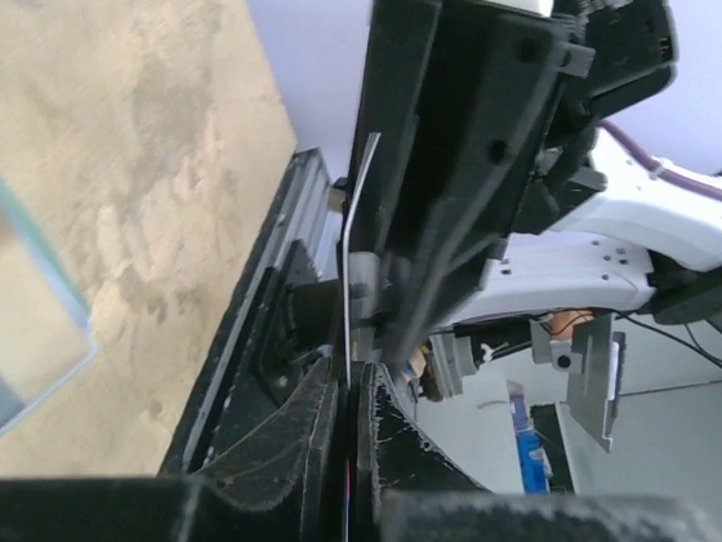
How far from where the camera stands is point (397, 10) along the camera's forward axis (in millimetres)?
181

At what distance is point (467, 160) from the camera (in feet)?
0.606

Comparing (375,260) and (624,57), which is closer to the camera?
(375,260)

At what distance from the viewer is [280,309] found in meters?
0.524

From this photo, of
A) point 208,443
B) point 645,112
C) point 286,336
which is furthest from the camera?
point 645,112

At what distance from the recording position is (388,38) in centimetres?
18.3

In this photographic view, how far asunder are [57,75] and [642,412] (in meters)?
3.192

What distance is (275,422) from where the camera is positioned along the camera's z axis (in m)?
0.096

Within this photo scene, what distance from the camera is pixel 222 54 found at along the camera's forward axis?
532 mm

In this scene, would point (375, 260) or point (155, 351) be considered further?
point (155, 351)

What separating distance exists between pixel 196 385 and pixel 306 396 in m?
0.303

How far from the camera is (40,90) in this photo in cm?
29.5

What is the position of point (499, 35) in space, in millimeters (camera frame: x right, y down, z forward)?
(44, -75, 176)

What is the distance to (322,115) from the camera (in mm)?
740

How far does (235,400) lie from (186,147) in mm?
198

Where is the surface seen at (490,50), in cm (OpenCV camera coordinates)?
(4.2, -7.0, 17.7)

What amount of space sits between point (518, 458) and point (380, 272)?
109.45 inches

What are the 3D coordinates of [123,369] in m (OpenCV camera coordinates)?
(-0.135, 0.056, 0.320)

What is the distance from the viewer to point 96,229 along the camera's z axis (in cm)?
31.8

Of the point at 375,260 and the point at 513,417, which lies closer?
the point at 375,260

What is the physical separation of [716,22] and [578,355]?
0.537m

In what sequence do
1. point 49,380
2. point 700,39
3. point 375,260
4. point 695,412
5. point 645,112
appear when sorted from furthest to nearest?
point 695,412
point 645,112
point 700,39
point 49,380
point 375,260

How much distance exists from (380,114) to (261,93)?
18.18 inches
